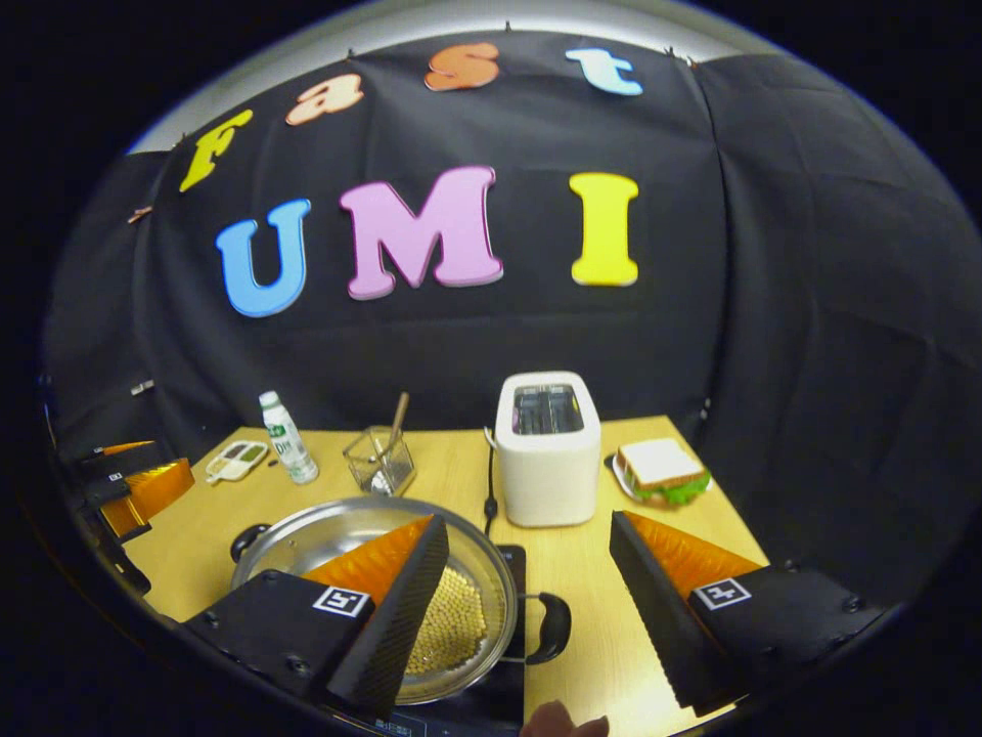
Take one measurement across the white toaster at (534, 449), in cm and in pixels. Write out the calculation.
Physical size ≈ 12.3 cm
Edges: (495, 449), (600, 449)
Size in the image = 600 - 495 = 105 px
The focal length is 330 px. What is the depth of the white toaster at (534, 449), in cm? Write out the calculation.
Depth = focal length · physical size / size in the image = 330 · 12.3 / 105 = 38.7 cm
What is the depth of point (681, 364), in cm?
84.7
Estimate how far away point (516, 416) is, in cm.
43.9
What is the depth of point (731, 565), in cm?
7.7
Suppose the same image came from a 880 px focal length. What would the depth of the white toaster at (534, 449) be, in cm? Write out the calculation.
Depth = focal length · physical size / size in the image = 880 · 12.3 / 105 = 103.1 cm
